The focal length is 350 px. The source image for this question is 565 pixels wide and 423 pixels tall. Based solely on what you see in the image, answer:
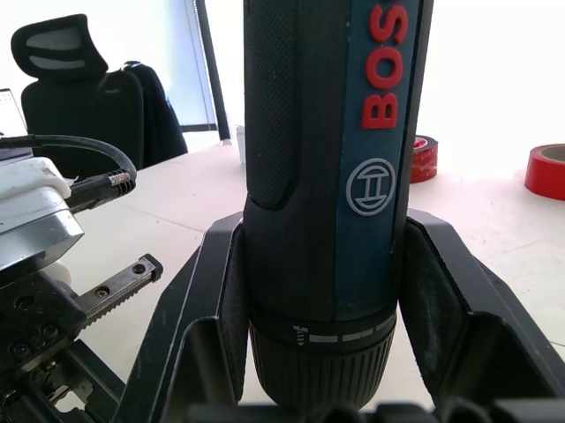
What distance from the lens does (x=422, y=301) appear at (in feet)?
0.233

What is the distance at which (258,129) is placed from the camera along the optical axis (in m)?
0.069

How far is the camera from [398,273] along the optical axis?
79mm

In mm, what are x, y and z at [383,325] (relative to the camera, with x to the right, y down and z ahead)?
(24, 27, 80)

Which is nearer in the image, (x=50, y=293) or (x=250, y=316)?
(x=250, y=316)

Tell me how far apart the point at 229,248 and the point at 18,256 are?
0.245 feet

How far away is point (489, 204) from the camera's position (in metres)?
0.403

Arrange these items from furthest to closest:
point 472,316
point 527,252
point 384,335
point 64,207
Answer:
point 527,252 → point 64,207 → point 384,335 → point 472,316

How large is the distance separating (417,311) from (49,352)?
0.458 feet

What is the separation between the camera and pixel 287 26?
6.0 centimetres

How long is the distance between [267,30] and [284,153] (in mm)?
23

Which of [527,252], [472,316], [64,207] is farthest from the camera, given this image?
[527,252]

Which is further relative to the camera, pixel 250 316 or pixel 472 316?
pixel 250 316

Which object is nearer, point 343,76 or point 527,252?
point 343,76

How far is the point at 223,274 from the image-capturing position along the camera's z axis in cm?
6.6

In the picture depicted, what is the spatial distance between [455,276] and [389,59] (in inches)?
1.60

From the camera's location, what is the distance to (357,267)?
7.2 cm

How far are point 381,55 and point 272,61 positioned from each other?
0.064 ft

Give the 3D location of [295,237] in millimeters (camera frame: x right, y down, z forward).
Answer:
(3, 5, 70)

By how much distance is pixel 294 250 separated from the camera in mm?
71

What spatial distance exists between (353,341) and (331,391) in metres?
0.016

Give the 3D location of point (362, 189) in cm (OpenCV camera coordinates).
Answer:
(1.5, -0.4, 6.6)

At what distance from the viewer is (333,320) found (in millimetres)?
75
